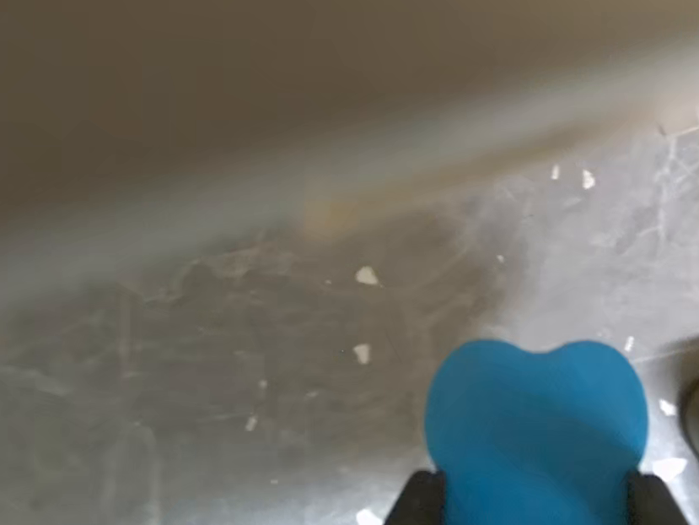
Camera distance of the point at x=422, y=271? ~15.1 centimeters
The point at x=689, y=225 — depth? ~14.4 centimeters
Is the camera more than 7 centimeters away from the point at x=572, y=278? yep
What distance is the point at x=316, y=408 from the camera at? ~15.5 centimeters
